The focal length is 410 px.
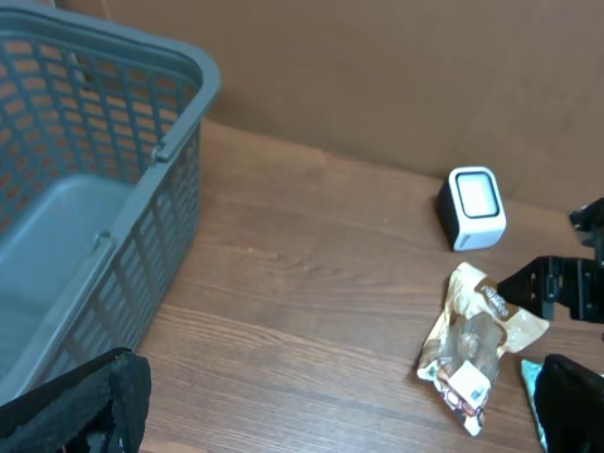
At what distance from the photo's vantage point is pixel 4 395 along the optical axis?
0.832 feet

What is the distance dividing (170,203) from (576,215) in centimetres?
45.1

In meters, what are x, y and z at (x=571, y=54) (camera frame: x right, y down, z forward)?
(0.384, -0.245, 0.544)

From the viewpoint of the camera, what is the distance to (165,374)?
1.747ft

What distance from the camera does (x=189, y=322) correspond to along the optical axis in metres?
0.574

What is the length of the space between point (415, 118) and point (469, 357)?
406mm

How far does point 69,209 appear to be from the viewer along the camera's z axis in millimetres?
641

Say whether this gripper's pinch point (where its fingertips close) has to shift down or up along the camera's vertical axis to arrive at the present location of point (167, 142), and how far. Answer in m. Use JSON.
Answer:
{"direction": "up", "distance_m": 0.109}

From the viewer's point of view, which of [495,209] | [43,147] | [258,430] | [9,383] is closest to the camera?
[9,383]

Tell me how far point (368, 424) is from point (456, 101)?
51.1cm

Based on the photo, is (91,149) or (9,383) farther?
(91,149)

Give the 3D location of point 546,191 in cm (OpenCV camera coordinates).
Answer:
(47.1, -6.7, 74.5)

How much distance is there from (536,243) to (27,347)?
2.471 ft

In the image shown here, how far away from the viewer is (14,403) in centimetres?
7.1

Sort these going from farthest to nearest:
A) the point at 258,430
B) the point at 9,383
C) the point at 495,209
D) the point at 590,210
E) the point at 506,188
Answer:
the point at 506,188 > the point at 495,209 > the point at 258,430 > the point at 590,210 > the point at 9,383

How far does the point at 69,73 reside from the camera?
51.7 cm

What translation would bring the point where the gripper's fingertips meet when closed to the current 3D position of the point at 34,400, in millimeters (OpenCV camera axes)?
(-52, -5, -24)

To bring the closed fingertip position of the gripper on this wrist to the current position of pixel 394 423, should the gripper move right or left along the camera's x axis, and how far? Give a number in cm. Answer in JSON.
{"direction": "right", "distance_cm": 11.3}

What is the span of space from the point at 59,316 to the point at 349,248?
1.497ft

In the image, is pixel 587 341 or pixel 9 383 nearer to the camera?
pixel 9 383

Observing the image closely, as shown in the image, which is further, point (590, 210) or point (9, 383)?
point (590, 210)

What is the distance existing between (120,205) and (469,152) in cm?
60.1

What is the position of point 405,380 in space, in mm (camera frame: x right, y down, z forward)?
(144, 213, 553)

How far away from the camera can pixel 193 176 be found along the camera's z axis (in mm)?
513

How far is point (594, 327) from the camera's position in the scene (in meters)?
0.626

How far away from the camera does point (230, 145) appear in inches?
30.69

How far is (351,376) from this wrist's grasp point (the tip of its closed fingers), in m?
0.490
